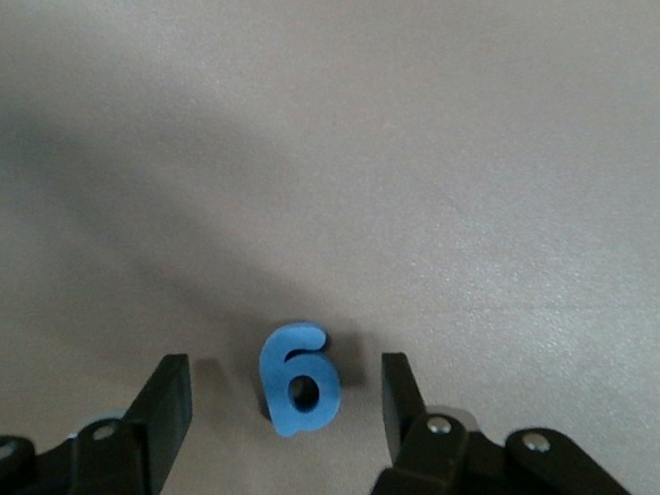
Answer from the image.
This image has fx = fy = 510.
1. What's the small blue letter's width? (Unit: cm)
2.4
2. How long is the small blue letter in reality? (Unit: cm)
3.3
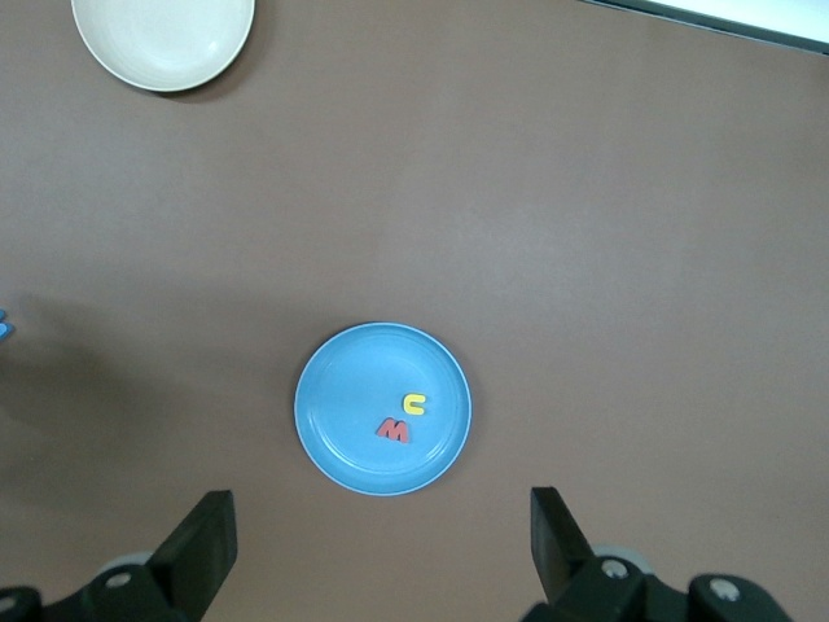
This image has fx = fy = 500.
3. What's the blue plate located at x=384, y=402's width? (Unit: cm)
19.7
